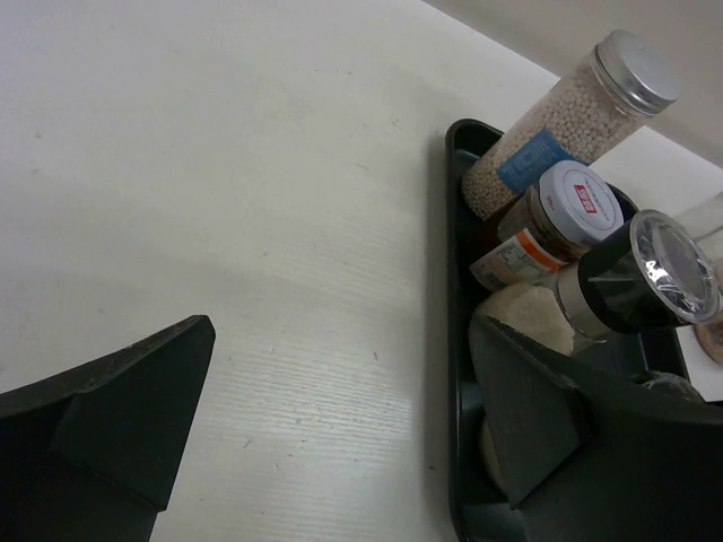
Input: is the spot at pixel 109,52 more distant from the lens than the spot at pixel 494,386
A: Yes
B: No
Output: A
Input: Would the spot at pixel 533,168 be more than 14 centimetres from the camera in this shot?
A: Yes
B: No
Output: A
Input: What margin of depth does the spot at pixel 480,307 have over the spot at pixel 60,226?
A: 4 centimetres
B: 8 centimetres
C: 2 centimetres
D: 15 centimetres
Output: B
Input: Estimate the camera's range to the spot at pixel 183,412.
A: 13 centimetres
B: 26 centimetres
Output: A
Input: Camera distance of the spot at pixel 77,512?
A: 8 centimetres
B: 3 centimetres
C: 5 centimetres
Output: A
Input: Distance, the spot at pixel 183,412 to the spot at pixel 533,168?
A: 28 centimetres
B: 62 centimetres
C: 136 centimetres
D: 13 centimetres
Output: A
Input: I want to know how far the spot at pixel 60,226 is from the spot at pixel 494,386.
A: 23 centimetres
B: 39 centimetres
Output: A
